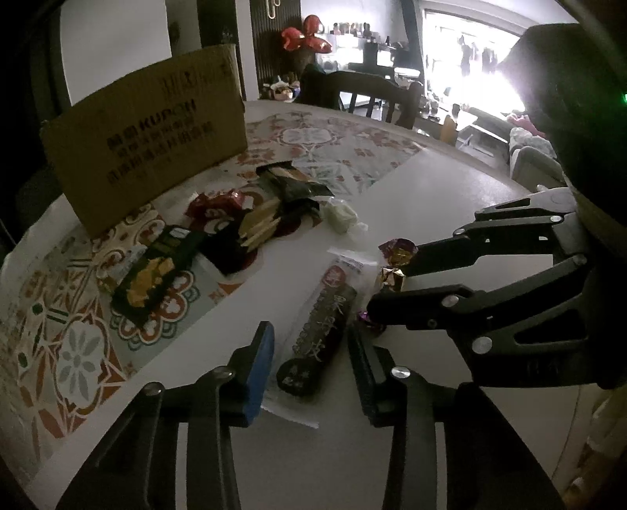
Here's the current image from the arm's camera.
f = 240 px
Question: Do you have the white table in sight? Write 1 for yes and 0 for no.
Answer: 1

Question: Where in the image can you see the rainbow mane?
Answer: This photo doesn't show any rainbow mane.

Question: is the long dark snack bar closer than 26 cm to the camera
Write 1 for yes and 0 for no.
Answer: 1

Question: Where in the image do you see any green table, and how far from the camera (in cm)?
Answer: I don't see the green table anywhere in the frame.

